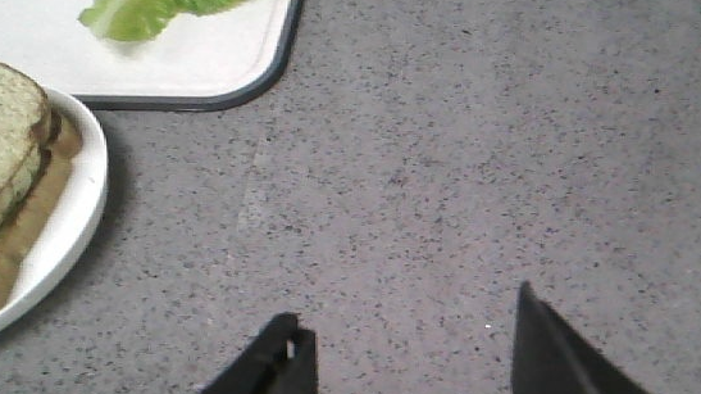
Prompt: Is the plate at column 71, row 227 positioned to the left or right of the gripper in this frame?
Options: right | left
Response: left

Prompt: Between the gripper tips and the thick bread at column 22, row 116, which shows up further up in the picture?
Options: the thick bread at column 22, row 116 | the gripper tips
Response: the thick bread at column 22, row 116

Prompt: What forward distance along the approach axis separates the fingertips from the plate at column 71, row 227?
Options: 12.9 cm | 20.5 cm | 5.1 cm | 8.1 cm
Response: 20.5 cm

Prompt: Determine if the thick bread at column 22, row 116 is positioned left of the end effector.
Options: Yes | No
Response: Yes

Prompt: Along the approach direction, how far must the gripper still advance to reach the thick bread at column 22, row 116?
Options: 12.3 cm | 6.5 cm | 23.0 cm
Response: 23.0 cm

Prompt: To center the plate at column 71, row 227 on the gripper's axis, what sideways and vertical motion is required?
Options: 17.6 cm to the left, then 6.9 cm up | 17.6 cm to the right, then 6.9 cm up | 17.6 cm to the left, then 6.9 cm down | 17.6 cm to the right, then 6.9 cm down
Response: 17.6 cm to the left, then 6.9 cm down

